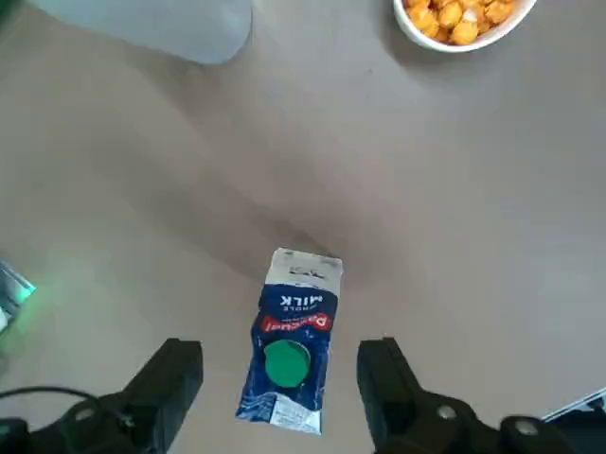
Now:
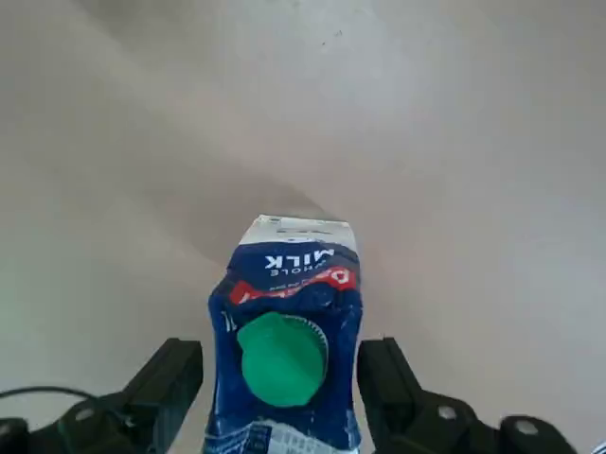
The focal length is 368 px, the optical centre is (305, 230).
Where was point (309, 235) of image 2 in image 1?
[309, 278]
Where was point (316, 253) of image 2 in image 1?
[311, 297]
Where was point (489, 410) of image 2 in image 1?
hidden
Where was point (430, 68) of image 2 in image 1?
[408, 160]
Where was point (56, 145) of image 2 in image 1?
[139, 186]
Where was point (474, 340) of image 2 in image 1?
[426, 349]
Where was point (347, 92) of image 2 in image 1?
[347, 171]
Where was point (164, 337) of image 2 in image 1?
[202, 324]
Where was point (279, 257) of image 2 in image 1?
[289, 297]
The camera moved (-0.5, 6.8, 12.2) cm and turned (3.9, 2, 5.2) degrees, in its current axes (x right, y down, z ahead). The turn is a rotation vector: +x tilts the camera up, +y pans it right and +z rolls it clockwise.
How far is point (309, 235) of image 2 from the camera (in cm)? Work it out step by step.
Same point in image 1: (309, 278)
Lens distortion: small
Without the rotation = (309, 278) rotated by (-3.9, -2, -5.2) degrees = (302, 304)
Disparity in y = 304 - 235 = 69 px
Pixels from centre = 304 - 230 = 74 px
Depth = (focal length * move down - pixels from centre * move ahead) / disparity = (368 * 6.8 - 74 * 12.2) / 69 = (2502.4 - 902.8) / 69 = 1599.6 / 69 = 23.2 cm
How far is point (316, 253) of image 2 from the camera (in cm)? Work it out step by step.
Same point in image 1: (311, 297)
Lens distortion: small
Without the rotation = (311, 297) rotated by (-3.9, -2, -5.2) degrees = (305, 323)
Disparity in y = 323 - 253 = 70 px
Pixels from centre = 323 - 230 = 93 px
Depth = (focal length * move down - pixels from centre * move ahead) / disparity = (368 * 6.8 - 93 * 12.2) / 70 = (2502.4 - 1134.6) / 70 = 1367.8 / 70 = 19.5 cm
